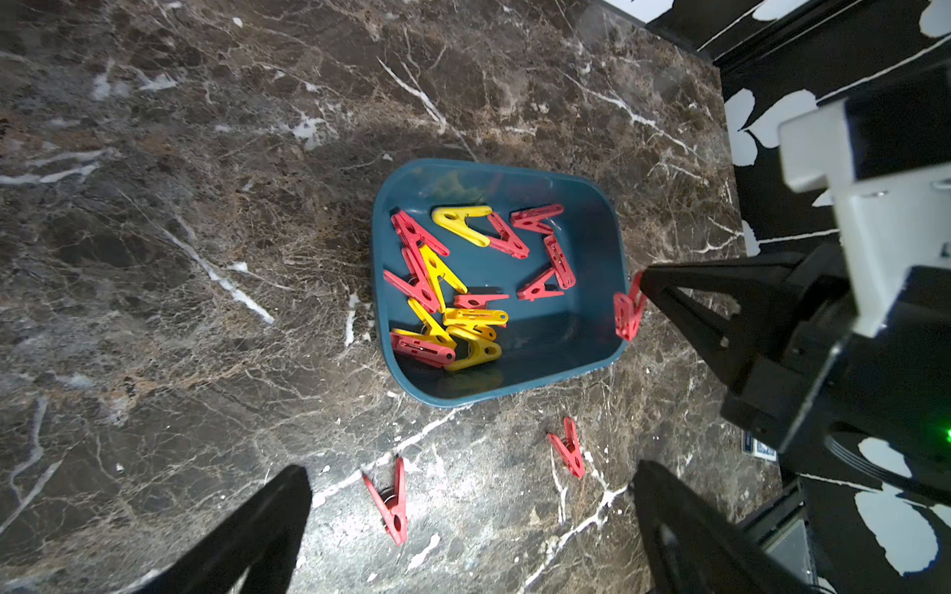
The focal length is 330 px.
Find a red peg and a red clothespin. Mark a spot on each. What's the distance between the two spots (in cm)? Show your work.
Red peg: pixel (559, 263), depth ≈ 35.2 cm
Red clothespin: pixel (569, 450), depth ≈ 34.5 cm
Offset across the image ≈ 18.2 cm
Depth offset = 35.2 - 34.5 = 0.7 cm
Total distance = √(offset across the image² + depth offset²) = √(18.2² + 0.7²) = 18.2 cm
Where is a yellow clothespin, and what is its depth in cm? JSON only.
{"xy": [447, 215], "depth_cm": 30.6}
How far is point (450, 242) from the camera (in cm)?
31.1
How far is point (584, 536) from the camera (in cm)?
35.0
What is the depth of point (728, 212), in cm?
58.2
